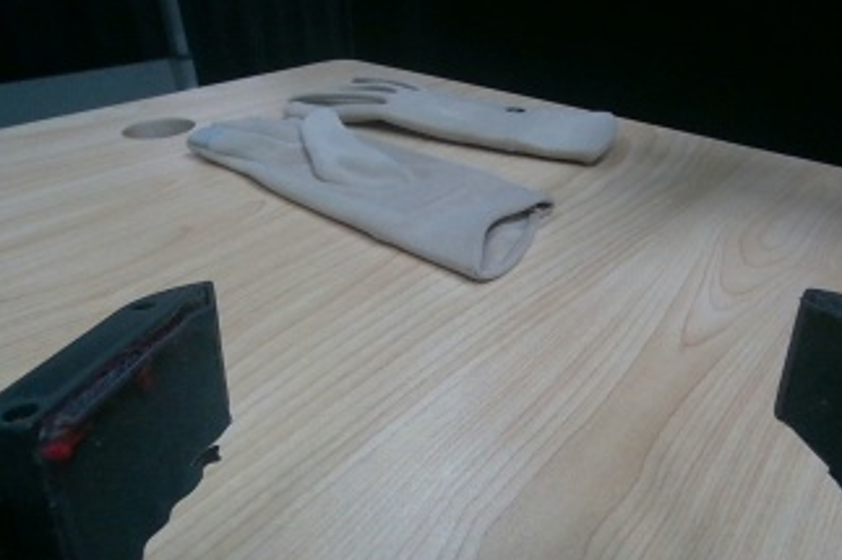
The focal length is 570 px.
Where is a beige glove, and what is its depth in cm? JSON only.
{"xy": [553, 134], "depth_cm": 37.4}
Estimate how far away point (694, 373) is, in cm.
19.6
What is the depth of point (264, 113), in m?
0.449
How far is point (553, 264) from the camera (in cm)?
25.6
